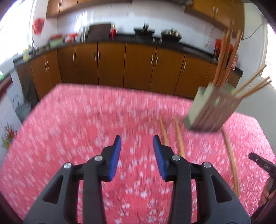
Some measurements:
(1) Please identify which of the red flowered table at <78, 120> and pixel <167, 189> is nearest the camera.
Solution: pixel <167, 189>
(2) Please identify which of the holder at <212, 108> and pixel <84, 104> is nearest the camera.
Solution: the holder at <212, 108>
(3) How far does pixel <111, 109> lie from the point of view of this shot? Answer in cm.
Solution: 29.6 centimetres
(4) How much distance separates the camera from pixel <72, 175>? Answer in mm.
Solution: 56 millimetres
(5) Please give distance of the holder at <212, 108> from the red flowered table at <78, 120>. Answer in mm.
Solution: 342 millimetres
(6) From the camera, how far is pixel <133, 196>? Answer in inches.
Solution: 5.5 inches
